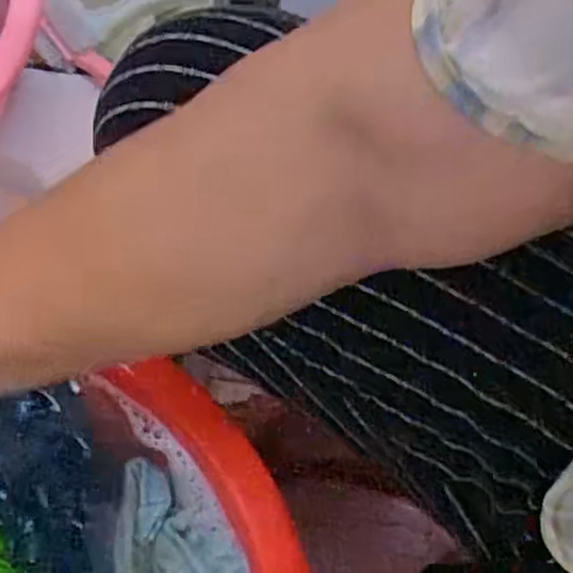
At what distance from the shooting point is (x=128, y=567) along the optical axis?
388mm

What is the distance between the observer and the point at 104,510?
395mm

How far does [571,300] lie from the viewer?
333 millimetres

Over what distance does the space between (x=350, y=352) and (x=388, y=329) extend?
0.062ft

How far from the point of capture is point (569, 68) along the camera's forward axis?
19.4cm

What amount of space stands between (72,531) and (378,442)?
0.172 metres

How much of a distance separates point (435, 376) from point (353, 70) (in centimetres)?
14.9

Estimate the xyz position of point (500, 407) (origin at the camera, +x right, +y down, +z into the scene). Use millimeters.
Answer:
(92, 54, 341)

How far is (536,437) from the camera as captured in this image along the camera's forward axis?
34.4 centimetres

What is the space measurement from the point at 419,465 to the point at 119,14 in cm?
50.0

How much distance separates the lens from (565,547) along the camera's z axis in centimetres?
31.4

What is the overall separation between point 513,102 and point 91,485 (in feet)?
0.978

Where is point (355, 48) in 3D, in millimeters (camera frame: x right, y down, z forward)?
(21, -76, 247)

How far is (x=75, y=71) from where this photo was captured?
2.087ft

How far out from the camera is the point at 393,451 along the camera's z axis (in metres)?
0.361

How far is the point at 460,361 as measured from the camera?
33.6cm

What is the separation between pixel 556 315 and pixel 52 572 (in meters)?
0.280

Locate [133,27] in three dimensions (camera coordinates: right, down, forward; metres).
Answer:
(-0.142, -0.237, 0.687)
